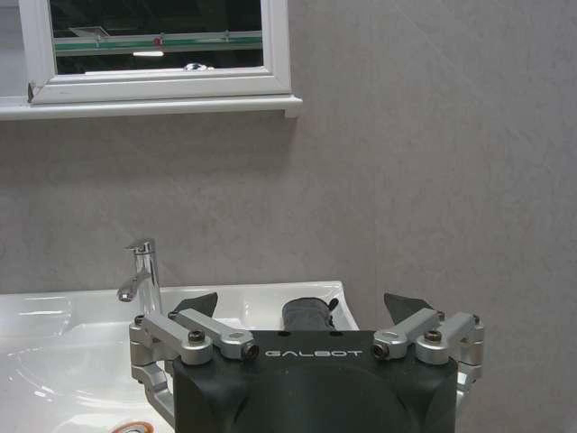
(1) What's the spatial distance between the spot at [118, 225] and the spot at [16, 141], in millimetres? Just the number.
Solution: 280
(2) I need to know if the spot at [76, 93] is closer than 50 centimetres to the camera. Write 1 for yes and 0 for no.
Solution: 0
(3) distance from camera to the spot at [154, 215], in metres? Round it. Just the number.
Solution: 0.78
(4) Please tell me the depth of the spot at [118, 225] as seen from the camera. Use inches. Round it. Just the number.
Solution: 31
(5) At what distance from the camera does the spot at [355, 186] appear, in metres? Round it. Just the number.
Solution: 0.78
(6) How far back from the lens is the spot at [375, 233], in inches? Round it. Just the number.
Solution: 31
